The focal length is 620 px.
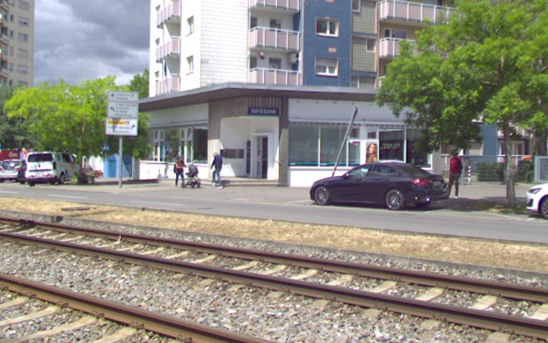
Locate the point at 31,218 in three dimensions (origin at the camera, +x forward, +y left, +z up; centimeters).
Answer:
(1581, 625, -115)

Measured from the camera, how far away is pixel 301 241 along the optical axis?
11.0 m

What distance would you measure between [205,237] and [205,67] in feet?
103

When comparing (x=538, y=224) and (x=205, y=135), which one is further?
(x=205, y=135)

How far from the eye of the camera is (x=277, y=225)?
13909 millimetres

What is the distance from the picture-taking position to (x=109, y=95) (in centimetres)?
3059

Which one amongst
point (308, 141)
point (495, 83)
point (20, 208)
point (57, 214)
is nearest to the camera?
point (57, 214)

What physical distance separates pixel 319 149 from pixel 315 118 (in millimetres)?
1530

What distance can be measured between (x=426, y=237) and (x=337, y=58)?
111ft

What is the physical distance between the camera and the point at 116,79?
36768 mm

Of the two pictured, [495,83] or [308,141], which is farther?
[308,141]

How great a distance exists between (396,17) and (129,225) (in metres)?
36.1

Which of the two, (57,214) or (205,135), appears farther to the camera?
(205,135)

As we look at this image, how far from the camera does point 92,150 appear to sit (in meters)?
34.4

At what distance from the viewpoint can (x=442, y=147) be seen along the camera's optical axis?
21.1 meters

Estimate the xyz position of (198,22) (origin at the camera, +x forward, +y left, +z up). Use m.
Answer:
(41.92, 5.23, 10.00)

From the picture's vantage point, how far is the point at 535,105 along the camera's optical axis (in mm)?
16527

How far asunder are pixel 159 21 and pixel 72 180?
1807 cm

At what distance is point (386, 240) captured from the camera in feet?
36.6

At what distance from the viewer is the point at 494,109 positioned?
63.5 feet

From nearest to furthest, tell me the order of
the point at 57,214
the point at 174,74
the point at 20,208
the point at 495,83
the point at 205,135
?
the point at 57,214, the point at 20,208, the point at 495,83, the point at 205,135, the point at 174,74

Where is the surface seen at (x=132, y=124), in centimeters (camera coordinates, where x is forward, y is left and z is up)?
(3099, 719, 229)

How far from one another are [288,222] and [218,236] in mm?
3830
